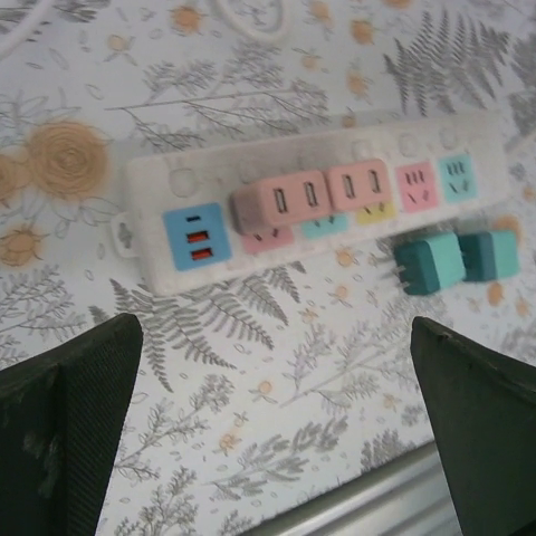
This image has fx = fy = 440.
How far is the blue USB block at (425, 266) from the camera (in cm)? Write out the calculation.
Real size: about 4.9 cm
Edge pixels: (400, 274), (461, 255)
Size in pixels = sqrt((461 - 400)^2 + (274 - 255)^2) = 64 px
Depth = focal length * real size / size in pixels = 440 * 4.9 / 64 = 33.7 cm
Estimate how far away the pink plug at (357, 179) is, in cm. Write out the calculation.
Real size: about 2.4 cm
Edge pixels: (354, 164), (363, 207)
Size in pixels = sqrt((363 - 354)^2 + (207 - 164)^2) = 44 px
Depth = focal length * real size / size in pixels = 440 * 2.4 / 44 = 24.0 cm
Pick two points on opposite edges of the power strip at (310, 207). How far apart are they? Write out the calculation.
Real size: about 7.5 cm
Edge pixels: (299, 135), (318, 252)
Size in pixels = sqrt((318 - 299)^2 + (252 - 135)^2) = 119 px
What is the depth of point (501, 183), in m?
0.35
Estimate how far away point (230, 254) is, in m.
0.26
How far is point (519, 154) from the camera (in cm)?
41.1
